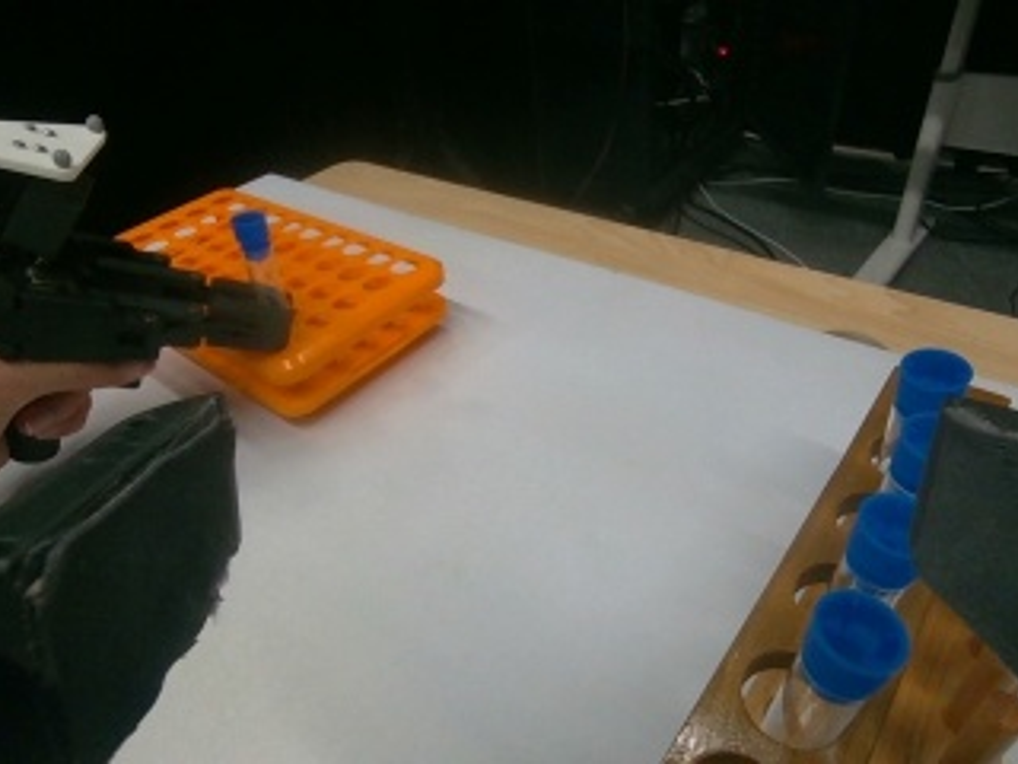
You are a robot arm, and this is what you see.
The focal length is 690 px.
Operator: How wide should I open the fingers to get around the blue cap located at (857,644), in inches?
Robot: 0.8in
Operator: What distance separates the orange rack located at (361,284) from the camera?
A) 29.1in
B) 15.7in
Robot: B
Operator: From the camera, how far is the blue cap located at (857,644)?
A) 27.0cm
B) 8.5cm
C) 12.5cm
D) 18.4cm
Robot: C
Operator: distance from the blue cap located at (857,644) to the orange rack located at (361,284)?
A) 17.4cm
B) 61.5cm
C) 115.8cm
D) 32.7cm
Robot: D
